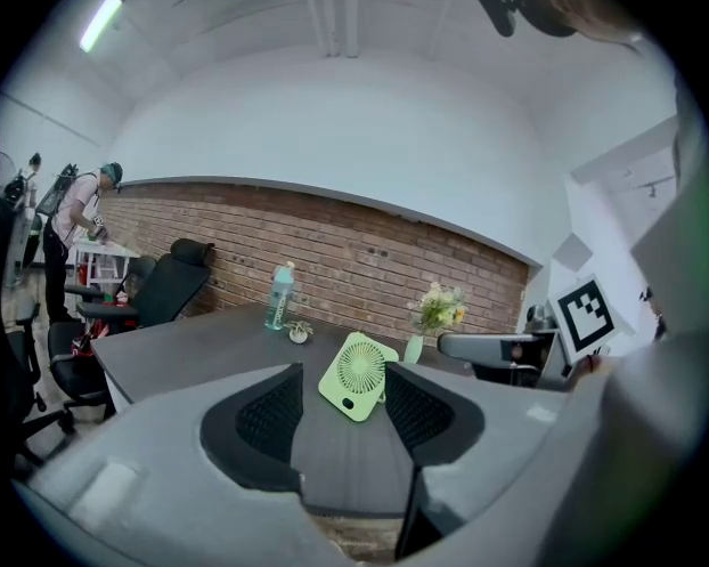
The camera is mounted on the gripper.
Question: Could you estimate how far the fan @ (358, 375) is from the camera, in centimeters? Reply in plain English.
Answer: From where the picture was taken, the fan @ (358, 375) is about 34.8cm away.

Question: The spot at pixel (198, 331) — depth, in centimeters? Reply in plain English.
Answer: From where the picture was taken, the spot at pixel (198, 331) is about 41.4cm away.

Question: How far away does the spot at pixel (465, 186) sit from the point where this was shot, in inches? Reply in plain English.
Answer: The range from the camera to the spot at pixel (465, 186) is 31.0in.

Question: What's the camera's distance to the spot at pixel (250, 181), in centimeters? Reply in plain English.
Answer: The camera is separated from the spot at pixel (250, 181) by 82.8cm.

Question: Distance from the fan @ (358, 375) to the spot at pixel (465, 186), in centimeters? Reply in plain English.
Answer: Between the spot at pixel (465, 186) and the fan @ (358, 375), the distance is 105.8cm.

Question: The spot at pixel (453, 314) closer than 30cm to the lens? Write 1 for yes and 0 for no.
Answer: 0

